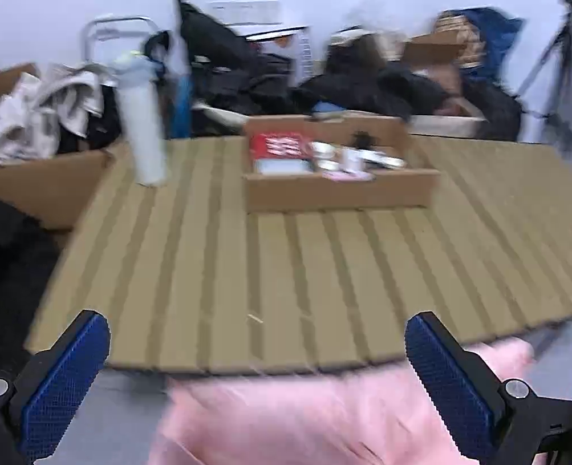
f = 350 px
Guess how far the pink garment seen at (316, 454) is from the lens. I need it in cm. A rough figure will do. 27
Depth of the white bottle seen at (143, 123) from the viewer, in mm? 510
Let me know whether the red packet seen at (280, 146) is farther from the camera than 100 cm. no
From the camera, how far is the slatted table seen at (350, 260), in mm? 475
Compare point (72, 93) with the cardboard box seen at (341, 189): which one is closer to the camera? cardboard box seen at (341, 189)
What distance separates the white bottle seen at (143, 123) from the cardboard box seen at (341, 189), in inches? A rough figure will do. 13
